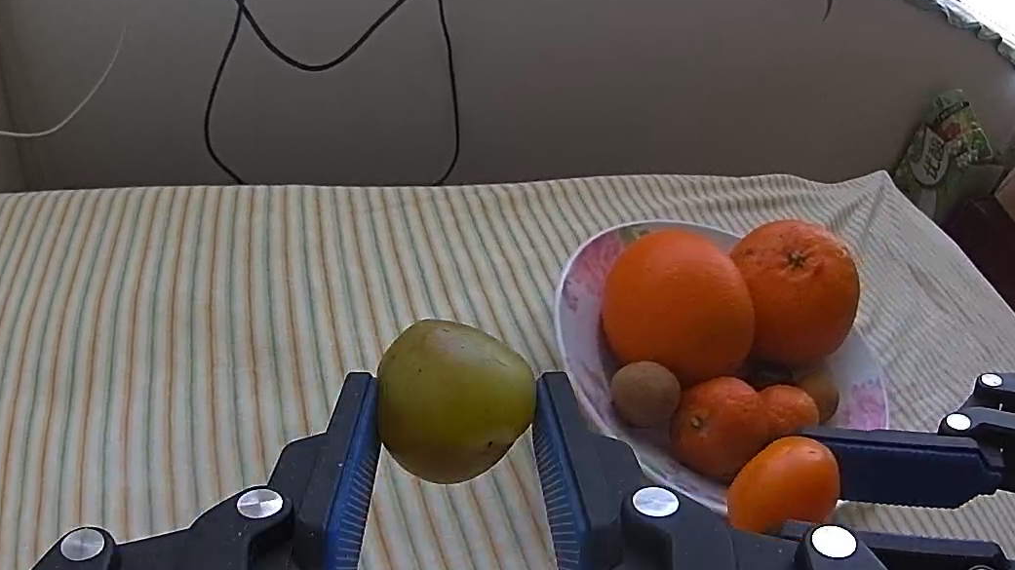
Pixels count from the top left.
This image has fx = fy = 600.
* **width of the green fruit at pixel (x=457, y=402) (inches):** 1.2
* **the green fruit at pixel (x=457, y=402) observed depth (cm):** 10.4
